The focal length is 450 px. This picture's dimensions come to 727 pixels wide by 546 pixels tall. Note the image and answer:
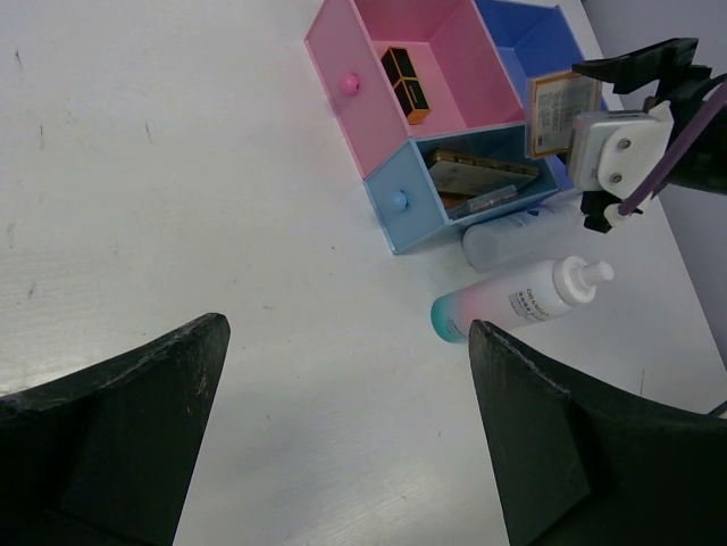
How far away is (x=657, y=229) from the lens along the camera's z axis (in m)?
0.668

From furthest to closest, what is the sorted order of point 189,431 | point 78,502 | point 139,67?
point 139,67
point 189,431
point 78,502

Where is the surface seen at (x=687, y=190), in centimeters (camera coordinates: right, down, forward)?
(51.2, -13.7, 69.6)

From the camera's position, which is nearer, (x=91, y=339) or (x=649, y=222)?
(x=91, y=339)

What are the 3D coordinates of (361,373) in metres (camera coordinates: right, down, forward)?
(-0.001, 0.076, 0.352)

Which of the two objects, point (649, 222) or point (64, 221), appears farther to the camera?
point (649, 222)

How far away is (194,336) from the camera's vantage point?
124 mm

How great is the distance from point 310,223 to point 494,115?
0.241 meters

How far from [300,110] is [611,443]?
383 mm

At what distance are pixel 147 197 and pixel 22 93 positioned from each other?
9.8 centimetres

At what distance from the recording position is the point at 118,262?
287 mm

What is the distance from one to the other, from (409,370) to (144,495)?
11.55 inches

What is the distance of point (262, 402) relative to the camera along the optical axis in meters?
0.308

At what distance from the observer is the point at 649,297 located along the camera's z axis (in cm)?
60.1

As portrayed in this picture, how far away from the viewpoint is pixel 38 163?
0.279 m

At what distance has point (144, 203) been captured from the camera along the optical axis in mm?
306

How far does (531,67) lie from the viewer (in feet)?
1.925
